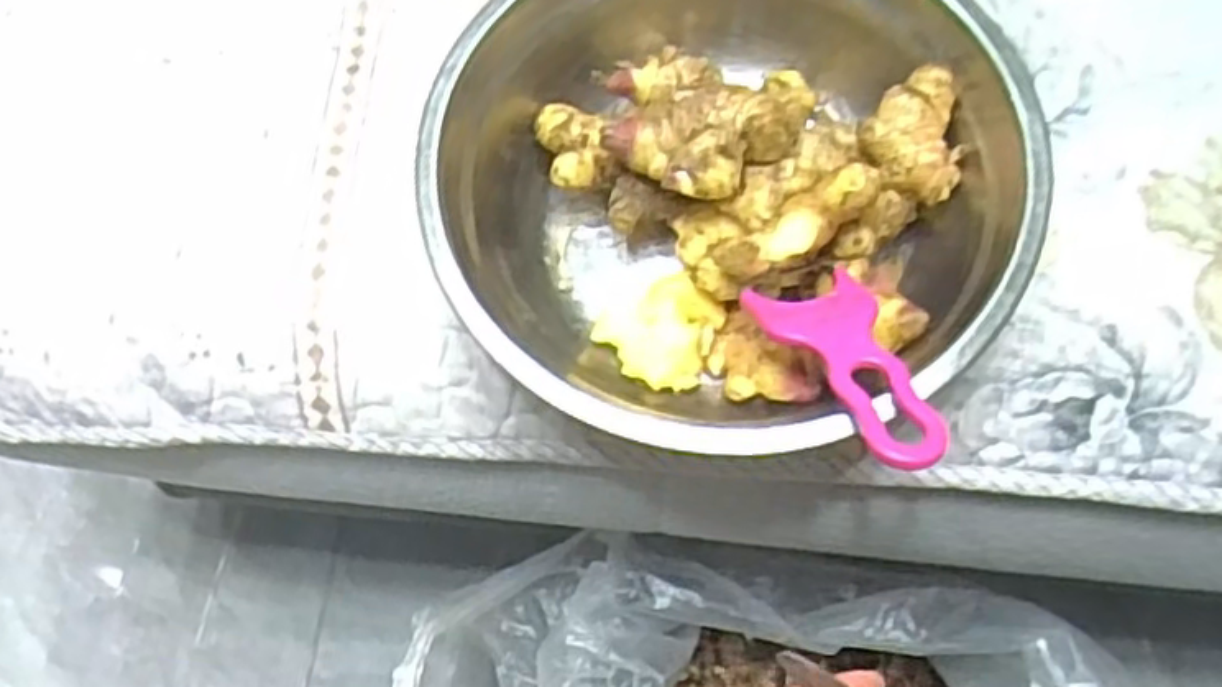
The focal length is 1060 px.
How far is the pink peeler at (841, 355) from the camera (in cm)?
35.1
